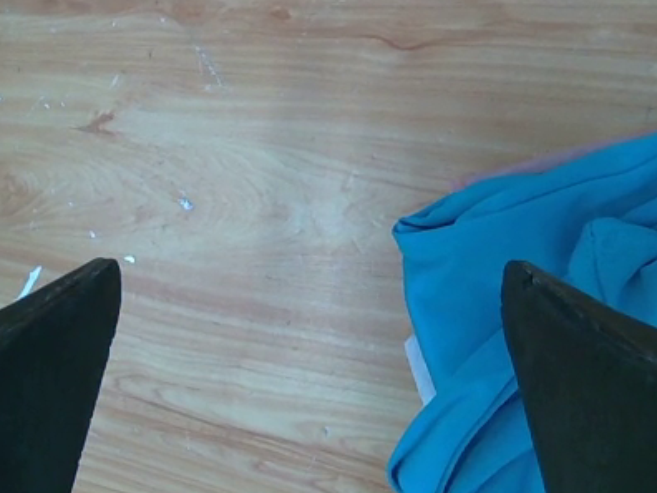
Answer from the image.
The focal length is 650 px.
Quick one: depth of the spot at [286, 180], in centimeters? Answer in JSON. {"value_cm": 29.1}
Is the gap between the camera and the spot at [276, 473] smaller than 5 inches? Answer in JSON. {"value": false}
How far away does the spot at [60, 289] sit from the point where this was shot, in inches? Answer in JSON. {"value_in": 4.8}
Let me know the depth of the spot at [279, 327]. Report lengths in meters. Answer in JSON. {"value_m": 0.297}
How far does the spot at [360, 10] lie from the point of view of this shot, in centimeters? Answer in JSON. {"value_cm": 27.3}
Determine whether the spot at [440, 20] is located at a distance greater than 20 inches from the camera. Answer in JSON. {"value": false}
